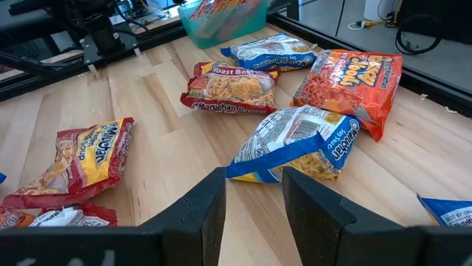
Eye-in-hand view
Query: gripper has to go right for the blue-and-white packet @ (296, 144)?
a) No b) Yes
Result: b
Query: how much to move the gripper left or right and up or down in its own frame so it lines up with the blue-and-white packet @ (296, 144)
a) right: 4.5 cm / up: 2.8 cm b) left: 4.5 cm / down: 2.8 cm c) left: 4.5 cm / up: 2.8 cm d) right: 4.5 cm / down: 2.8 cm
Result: d
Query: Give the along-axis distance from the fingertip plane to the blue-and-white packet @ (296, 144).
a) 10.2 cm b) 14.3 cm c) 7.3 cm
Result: a
